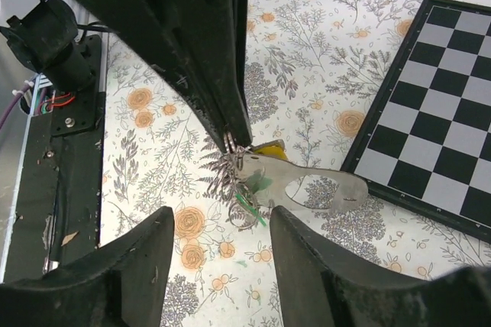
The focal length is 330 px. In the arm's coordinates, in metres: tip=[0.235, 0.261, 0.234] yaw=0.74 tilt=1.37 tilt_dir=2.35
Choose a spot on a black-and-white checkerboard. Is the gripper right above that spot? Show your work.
Black-and-white checkerboard: at (445, 153)
Spot straight below the gripper: (261, 289)
Offset right in the image ≈ 0.209 m
Offset up in the image ≈ 0.130 m
Image right, in the arm's axes = (cos(yaw), sin(yaw)) = (cos(0.74), sin(0.74)) = (0.738, 0.674)
Image up, in the arm's axes = (-sin(yaw), cos(yaw)) = (-0.674, 0.738)
Move = offset right × image right + offset up × image up = 0.209 × (0.738, 0.674) + 0.130 × (-0.674, 0.738) = (0.067, 0.237) m
New position = tip + move = (0.235, 0.261) + (0.067, 0.237) = (0.302, 0.498) m
Distance to move = √(0.067² + 0.237²) = 0.246 m
Lined up (within 0.02 m)? 0.246 ≥ 0.02, so no
